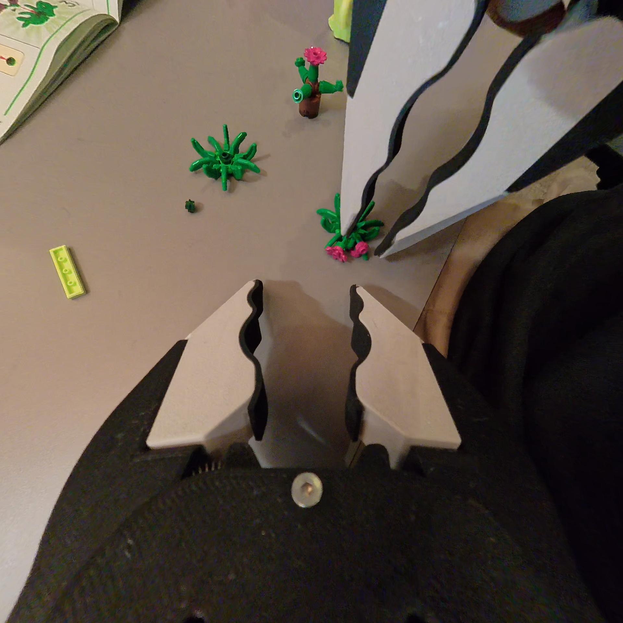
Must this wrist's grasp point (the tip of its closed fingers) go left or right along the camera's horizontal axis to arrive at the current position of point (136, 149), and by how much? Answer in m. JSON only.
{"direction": "left", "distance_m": 0.117}

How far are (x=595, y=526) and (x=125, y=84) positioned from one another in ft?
1.206

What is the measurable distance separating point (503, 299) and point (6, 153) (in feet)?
1.064

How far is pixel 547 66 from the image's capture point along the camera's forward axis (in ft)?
0.233

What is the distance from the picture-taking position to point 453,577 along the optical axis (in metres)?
0.040

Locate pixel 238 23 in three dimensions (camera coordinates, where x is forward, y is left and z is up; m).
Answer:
(0.224, 0.062, 0.248)

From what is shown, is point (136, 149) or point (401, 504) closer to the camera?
point (401, 504)

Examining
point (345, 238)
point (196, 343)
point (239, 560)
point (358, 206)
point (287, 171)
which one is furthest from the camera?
point (287, 171)

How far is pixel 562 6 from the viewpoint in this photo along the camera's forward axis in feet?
0.307

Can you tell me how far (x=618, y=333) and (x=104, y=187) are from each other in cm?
28.6

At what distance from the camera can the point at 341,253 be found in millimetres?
165

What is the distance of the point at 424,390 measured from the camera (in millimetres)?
75

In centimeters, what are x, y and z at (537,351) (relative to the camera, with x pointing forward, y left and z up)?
(14.1, -12.2, -2.1)

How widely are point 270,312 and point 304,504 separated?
0.372 ft

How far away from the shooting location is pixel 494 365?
0.504ft

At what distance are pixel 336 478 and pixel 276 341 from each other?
0.339 feet

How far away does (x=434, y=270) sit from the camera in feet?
0.588

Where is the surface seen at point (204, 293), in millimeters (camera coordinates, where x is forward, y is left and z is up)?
(153, 63, 11)

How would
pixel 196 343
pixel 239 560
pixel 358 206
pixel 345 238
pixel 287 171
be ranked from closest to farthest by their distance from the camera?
pixel 239 560 → pixel 196 343 → pixel 358 206 → pixel 345 238 → pixel 287 171

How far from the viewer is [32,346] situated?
133 millimetres

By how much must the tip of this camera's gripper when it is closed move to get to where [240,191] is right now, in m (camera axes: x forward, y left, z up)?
(0.024, 0.048, 0.067)

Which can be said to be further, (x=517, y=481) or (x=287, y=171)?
(x=287, y=171)

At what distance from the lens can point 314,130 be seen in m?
0.201

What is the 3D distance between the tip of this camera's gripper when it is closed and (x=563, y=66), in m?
0.118

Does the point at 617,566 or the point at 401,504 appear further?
the point at 617,566

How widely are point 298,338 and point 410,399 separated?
0.289 ft

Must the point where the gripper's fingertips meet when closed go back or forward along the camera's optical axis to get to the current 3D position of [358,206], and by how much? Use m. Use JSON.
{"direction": "back", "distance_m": 0.029}
